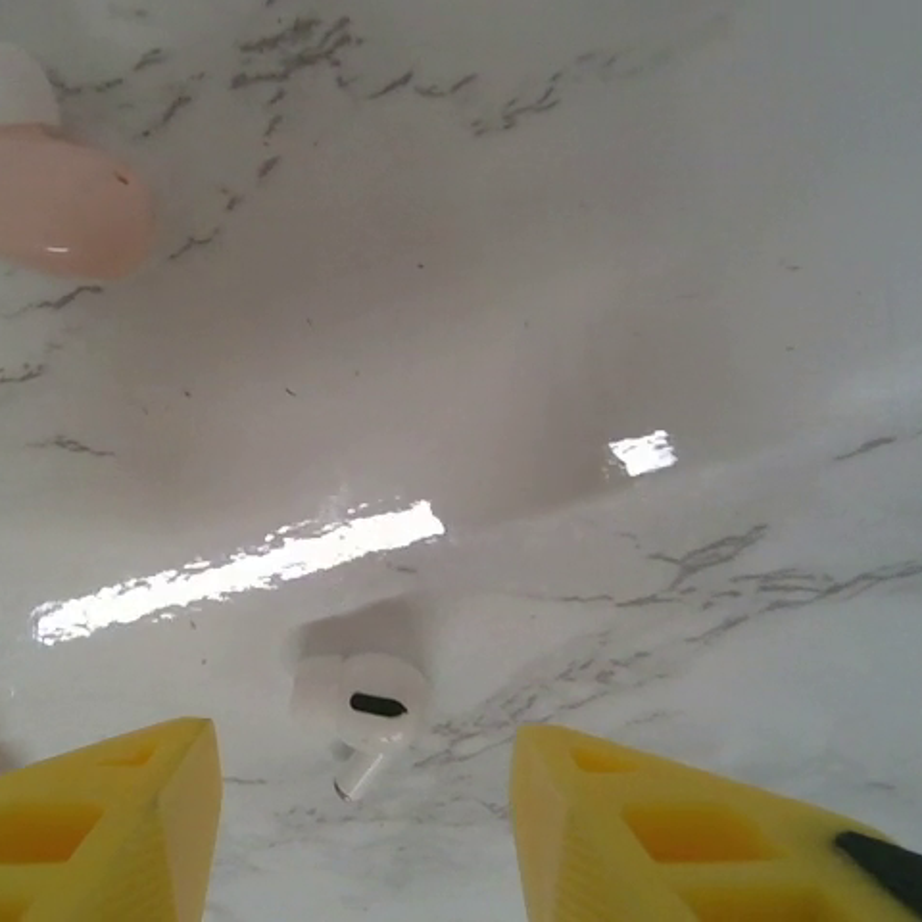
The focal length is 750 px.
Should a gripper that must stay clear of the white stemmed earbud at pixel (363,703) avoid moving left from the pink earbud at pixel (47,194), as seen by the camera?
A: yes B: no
B
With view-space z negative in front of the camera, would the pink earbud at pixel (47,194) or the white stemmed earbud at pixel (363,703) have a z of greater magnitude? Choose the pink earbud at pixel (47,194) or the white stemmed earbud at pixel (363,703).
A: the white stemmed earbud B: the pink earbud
A
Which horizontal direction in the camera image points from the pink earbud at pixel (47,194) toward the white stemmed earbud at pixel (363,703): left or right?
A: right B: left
A
